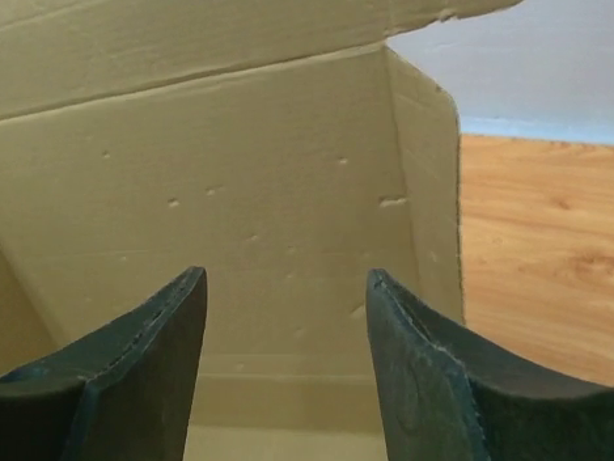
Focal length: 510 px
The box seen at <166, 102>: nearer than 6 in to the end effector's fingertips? yes
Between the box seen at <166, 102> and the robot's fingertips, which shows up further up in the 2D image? the box seen at <166, 102>
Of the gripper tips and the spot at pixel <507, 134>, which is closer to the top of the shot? the spot at pixel <507, 134>
